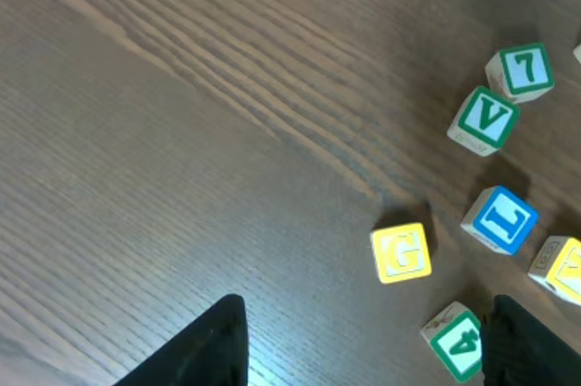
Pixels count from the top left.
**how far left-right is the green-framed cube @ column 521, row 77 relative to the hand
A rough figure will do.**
The left-right offset of the green-framed cube @ column 521, row 77 with respect to the end effector is 10cm right.

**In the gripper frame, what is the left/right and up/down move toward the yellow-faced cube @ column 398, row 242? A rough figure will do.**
Aligning the claw with the yellow-faced cube @ column 398, row 242 in gripper coordinates takes 2cm right and 9cm down.

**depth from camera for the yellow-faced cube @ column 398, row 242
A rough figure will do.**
The yellow-faced cube @ column 398, row 242 appears at a camera distance of 28cm.

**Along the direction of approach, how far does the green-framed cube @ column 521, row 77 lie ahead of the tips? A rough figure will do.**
Only counting the approach direction, the green-framed cube @ column 521, row 77 is forward of the fingertip plane by 21cm.

